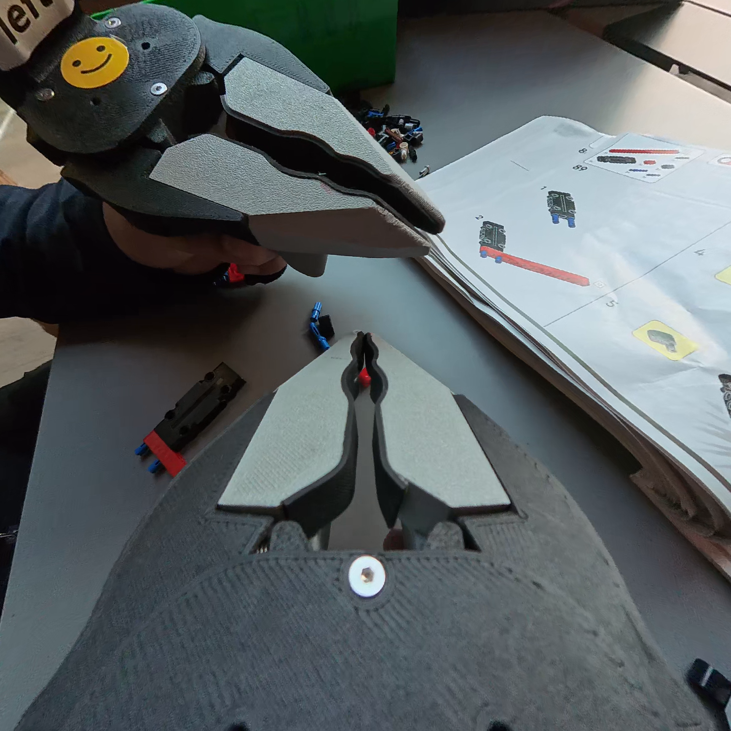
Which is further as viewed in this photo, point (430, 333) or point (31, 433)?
point (31, 433)

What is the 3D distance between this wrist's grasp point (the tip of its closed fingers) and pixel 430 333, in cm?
6.2

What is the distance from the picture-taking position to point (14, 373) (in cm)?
118.7

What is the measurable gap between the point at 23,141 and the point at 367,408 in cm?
357.7

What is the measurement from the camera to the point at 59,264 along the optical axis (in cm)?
20.2

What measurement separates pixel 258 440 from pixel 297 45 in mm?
408

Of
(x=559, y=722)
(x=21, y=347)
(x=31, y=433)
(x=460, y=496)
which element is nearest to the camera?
(x=559, y=722)

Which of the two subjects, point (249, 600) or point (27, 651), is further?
point (27, 651)

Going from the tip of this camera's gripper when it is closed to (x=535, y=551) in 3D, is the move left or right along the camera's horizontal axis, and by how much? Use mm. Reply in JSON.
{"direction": "right", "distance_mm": 32}

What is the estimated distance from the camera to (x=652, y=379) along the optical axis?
5.33 inches

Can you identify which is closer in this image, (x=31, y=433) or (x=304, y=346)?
(x=304, y=346)

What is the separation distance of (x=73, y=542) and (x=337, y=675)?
211mm

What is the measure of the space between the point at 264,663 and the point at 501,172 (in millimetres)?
312

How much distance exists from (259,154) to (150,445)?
168 mm

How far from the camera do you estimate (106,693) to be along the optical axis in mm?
38

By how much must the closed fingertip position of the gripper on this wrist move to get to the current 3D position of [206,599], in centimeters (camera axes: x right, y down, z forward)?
(-2.4, 5.0, -10.6)

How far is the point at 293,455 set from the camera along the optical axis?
0.075 meters

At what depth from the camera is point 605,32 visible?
343mm

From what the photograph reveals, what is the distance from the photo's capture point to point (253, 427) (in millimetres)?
83

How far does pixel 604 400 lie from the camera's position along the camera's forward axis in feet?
0.439

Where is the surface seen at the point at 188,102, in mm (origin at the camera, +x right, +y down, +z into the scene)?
(-70, -104, 121)

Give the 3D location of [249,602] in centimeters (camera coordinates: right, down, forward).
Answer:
(-1.8, 3.6, 4.7)

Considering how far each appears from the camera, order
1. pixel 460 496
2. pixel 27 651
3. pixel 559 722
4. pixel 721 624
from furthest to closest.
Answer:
pixel 27 651 > pixel 721 624 > pixel 460 496 > pixel 559 722

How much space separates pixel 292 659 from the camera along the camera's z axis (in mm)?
41

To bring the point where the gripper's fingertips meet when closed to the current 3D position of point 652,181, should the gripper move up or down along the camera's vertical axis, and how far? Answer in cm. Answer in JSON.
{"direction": "up", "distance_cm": 10.9}

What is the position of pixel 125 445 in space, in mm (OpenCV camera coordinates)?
(-150, 50, 192)

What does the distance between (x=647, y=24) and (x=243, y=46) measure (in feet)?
1.549
